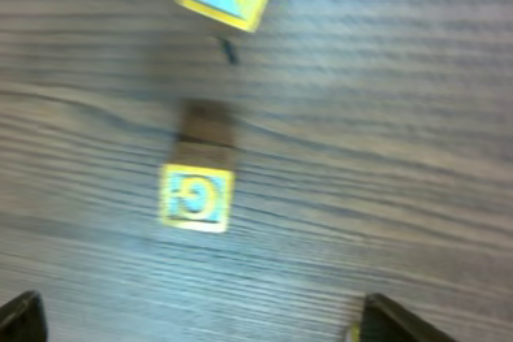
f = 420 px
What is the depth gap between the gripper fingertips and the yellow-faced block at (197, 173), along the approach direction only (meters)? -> 0.087 m
